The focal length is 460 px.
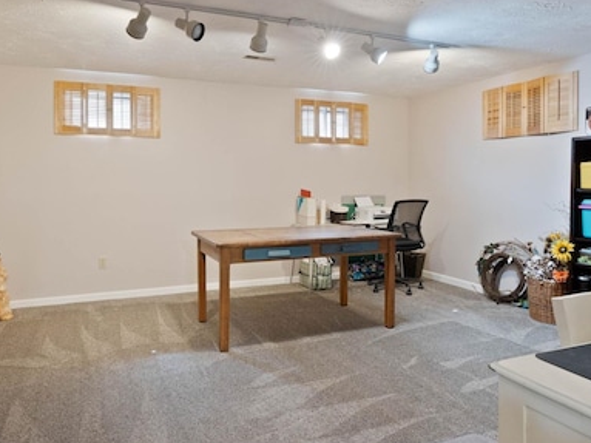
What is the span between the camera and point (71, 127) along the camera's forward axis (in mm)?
4330

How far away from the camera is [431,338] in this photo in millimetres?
3708

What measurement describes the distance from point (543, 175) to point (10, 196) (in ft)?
16.7

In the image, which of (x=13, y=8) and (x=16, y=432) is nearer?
(x=16, y=432)

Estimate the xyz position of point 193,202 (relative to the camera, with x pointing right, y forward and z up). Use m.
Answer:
(-1.13, 4.96, 0.22)

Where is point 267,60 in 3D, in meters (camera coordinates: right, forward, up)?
(-0.26, 4.09, 1.49)

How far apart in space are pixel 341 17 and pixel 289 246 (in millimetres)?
1642

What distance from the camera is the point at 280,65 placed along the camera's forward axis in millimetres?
4262

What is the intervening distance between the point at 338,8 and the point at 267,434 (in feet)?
8.06

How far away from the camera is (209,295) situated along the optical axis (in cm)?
488

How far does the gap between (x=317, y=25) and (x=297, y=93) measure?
7.54 ft

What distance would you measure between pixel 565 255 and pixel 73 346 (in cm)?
400

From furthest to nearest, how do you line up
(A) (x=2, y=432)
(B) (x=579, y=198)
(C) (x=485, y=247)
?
(C) (x=485, y=247), (B) (x=579, y=198), (A) (x=2, y=432)

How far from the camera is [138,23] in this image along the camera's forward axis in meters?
2.59

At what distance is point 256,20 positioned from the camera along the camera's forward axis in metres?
2.99

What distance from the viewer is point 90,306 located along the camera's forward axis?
14.4 ft

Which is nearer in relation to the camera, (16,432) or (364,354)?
(16,432)

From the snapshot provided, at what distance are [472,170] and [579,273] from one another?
1.58 metres

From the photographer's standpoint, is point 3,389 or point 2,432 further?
point 3,389

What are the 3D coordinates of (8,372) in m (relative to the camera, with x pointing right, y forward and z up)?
(-1.85, 2.89, -0.96)

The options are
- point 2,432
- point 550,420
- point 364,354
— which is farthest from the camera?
point 364,354

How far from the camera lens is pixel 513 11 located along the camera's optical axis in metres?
2.93

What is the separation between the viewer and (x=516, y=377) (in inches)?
43.5
